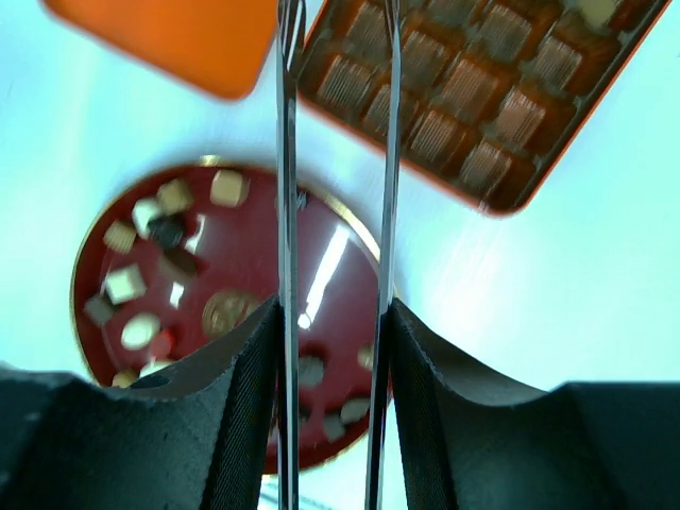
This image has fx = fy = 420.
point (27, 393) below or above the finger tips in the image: below
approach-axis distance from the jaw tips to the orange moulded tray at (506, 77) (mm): 216
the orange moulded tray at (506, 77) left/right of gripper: right
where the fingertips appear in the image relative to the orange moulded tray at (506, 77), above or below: below
